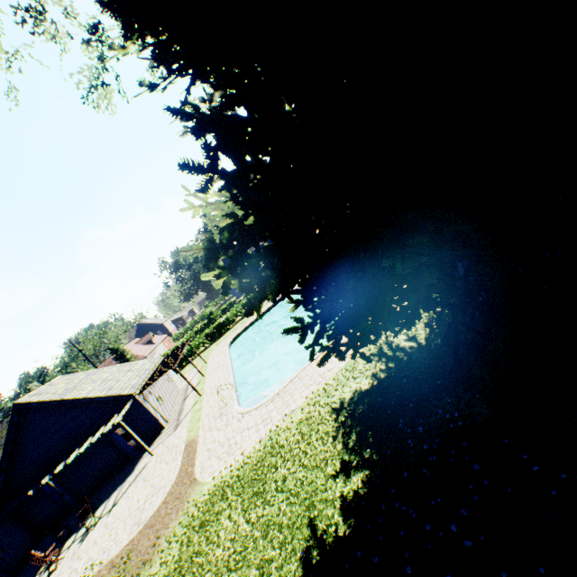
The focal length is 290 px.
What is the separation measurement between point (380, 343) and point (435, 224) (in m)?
6.45

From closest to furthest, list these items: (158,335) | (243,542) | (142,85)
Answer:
(142,85)
(243,542)
(158,335)

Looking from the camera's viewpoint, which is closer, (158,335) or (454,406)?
(454,406)

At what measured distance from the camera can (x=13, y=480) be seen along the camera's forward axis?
18.8 m

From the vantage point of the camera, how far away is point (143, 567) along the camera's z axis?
9.52 metres

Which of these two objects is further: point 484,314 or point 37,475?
point 37,475

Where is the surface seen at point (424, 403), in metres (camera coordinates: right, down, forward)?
(3.56, 3.02, 7.57)

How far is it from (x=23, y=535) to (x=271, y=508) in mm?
21651

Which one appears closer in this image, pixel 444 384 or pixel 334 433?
pixel 444 384

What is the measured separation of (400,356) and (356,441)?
3331 mm

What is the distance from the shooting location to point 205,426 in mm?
16156

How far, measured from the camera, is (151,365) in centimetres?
2683

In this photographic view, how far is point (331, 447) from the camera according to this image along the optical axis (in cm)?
842

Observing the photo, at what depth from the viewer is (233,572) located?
7113 millimetres

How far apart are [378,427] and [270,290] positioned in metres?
4.87

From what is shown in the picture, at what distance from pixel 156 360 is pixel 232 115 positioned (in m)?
27.8

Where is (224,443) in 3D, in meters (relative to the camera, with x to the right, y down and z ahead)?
(-2.86, 6.97, 13.00)

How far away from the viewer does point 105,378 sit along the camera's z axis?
23.2 metres

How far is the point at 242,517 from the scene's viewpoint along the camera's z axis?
844 centimetres

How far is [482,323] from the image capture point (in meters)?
5.54

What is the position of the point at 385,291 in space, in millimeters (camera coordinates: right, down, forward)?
(2173, 71, 6469)

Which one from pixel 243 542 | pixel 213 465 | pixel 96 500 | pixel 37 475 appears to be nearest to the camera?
pixel 243 542

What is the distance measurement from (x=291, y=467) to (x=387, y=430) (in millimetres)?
3280
